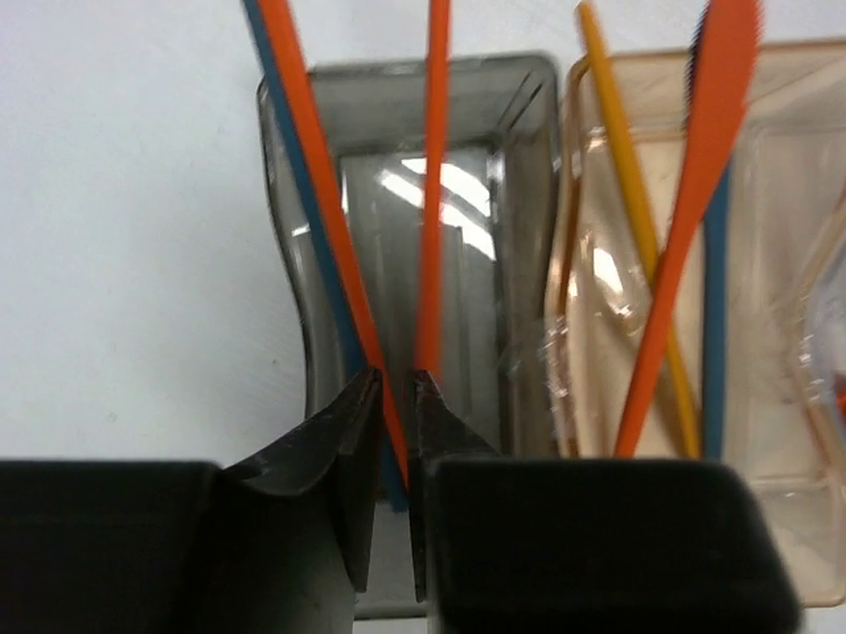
Relative distance to fingertips: is the amber bin at pixel (773, 332) or the orange utensil at pixel (319, 145) closer? The orange utensil.
distance left right from fingers to the smoky grey bin at pixel (521, 99)? 37 millimetres right.
For this image, determine the depth of the smoky grey bin at pixel (521, 99). Approx. 151 millimetres.
